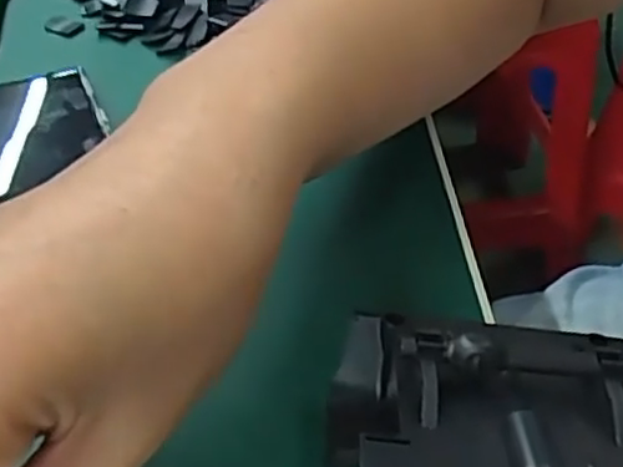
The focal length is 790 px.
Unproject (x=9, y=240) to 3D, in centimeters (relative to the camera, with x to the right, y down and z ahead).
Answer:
(-5.0, 0.1, 13.3)

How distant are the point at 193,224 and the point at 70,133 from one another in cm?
14.3

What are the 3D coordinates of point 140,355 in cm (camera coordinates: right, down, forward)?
(-2.9, 2.0, 13.8)

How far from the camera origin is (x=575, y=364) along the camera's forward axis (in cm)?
17.1

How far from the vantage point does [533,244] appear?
116.6 cm

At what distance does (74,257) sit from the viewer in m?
0.132

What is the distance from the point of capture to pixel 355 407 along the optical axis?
0.628 ft

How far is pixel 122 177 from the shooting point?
0.149 metres

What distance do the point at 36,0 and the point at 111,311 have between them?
274 mm

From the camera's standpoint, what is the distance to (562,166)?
3.608ft

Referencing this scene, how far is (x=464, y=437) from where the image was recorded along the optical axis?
16.1 centimetres

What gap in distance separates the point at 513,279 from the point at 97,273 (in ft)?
3.619

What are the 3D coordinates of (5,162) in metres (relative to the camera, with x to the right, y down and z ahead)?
(-0.098, -0.023, 0.255)

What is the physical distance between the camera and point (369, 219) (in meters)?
0.241

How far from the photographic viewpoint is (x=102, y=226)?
138 mm

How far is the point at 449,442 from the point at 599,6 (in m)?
0.193
